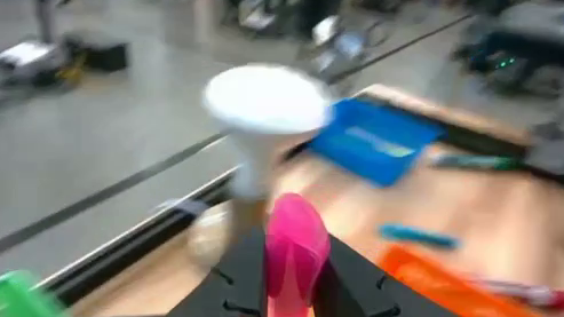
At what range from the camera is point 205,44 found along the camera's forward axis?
12.644ft

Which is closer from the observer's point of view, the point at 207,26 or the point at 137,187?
the point at 137,187

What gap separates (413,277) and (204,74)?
298.7 cm

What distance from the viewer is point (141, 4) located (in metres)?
4.971

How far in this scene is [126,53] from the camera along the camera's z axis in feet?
10.061

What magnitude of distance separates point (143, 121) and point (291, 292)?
2.385 metres

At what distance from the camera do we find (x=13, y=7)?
3.696 metres

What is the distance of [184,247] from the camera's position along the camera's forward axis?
35.9cm

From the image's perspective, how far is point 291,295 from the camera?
3.62 inches

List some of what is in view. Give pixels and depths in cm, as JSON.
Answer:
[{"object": "pink marker", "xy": [293, 269], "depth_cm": 8.8}]

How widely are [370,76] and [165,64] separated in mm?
1771

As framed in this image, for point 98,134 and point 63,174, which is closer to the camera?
point 63,174

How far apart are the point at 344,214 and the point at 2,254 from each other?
56.98 inches

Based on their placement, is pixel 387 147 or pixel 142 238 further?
pixel 387 147

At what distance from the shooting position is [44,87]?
2.557m

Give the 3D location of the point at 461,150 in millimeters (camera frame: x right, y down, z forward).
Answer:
(285, -12, 609)

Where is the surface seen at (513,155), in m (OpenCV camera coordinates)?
(0.353, -0.004, 0.587)

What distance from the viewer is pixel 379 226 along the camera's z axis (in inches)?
16.90
